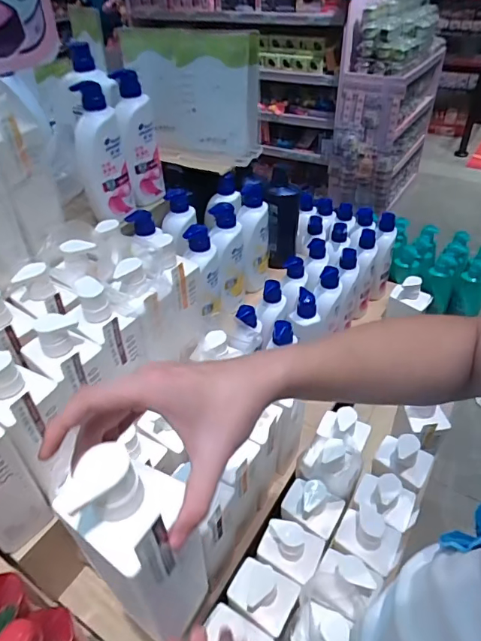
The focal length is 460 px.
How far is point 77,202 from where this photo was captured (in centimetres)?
86.2

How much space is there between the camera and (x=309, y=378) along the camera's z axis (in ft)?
1.244

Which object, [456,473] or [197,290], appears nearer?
[197,290]

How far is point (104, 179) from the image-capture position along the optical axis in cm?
75.6

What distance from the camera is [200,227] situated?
731 mm

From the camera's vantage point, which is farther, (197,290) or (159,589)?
(197,290)

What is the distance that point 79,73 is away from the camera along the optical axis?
0.770 m

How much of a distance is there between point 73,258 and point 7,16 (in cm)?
31.9

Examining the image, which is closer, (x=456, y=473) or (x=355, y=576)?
(x=355, y=576)

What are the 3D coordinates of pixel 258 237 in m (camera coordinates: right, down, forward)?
(0.036, -0.163, 0.893)

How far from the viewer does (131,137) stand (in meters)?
0.772

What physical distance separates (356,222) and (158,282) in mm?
636

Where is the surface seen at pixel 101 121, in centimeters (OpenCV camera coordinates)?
(-22.4, -32.1, 73.6)

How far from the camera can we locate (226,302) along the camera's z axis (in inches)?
34.37

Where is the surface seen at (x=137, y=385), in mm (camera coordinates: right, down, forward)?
(-70, 44, 309)

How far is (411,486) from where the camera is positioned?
0.712 meters

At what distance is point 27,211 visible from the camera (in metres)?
0.651

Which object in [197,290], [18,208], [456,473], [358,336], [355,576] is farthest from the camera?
[456,473]

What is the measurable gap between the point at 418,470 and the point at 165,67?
86.6 cm

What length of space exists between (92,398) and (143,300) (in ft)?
1.036

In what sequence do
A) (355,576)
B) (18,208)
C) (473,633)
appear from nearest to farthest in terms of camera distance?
(473,633), (355,576), (18,208)

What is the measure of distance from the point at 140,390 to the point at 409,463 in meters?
0.562

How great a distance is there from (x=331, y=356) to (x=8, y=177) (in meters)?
0.499
